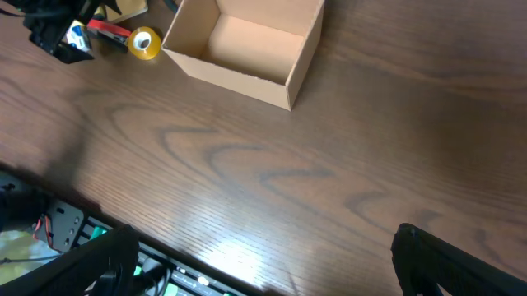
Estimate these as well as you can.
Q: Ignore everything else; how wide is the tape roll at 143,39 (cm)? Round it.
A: 6
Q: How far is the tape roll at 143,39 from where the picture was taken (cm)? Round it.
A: 48
